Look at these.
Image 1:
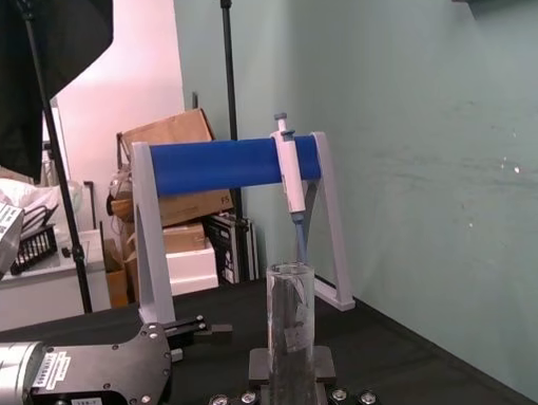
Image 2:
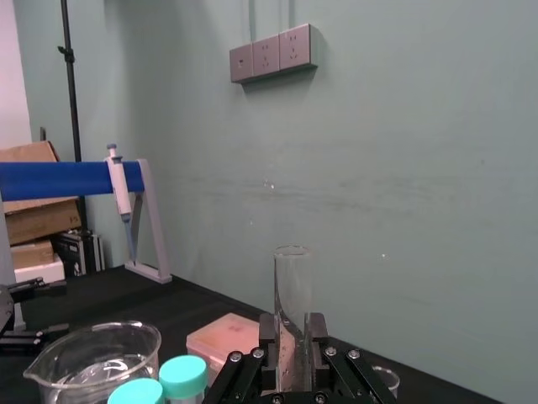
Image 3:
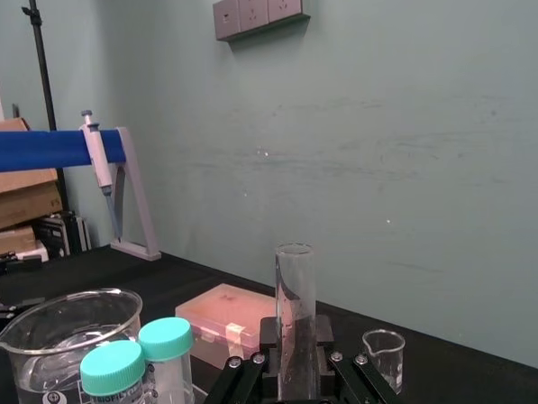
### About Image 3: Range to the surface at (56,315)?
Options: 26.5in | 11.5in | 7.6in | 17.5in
11.5in

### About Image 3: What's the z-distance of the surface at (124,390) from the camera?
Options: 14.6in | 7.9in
7.9in

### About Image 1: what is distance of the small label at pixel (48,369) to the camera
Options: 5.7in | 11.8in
11.8in

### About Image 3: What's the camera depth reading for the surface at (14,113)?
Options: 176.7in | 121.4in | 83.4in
83.4in

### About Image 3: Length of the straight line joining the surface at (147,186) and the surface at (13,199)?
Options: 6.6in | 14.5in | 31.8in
31.8in

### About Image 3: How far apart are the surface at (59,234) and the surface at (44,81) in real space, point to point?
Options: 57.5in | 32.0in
32.0in

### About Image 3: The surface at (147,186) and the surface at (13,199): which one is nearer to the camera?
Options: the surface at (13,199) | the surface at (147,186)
the surface at (147,186)

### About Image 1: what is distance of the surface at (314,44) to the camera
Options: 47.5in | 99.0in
47.5in

